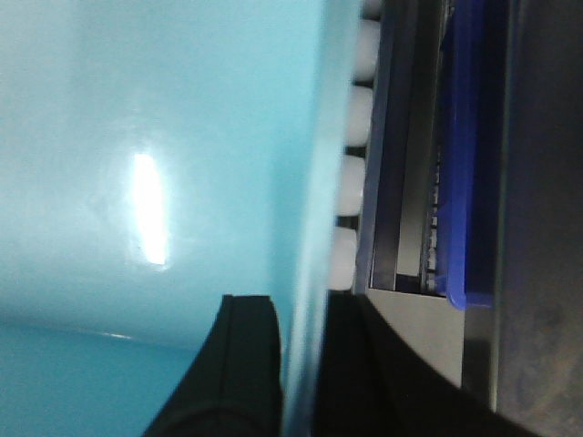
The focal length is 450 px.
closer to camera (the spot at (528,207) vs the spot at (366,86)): The spot at (528,207).
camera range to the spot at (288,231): 20.1 cm.
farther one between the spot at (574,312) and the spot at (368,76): The spot at (368,76).
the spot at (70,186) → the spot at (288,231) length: 9.8 cm.
